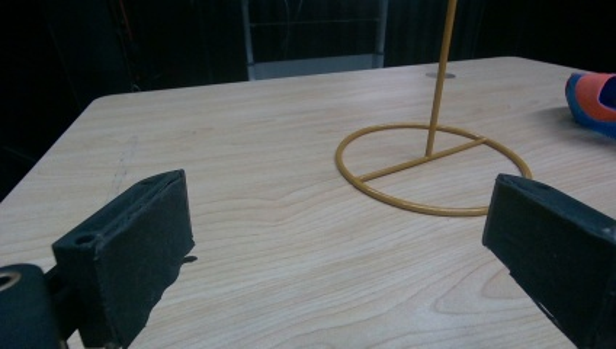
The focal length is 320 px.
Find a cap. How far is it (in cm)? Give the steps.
Position in the image: (592, 102)
Edge pixels: (590, 73), (590, 128)
Apparent size = 128 − 73 = 55 px
Physical size ≈ 5.6 cm
Distance from the camera = focal length × physical size ÷ apparent size = 320 × 5.6 ÷ 55 = 32.6 cm
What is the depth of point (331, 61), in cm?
181.3
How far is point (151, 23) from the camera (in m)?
1.63
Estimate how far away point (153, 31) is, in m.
1.65
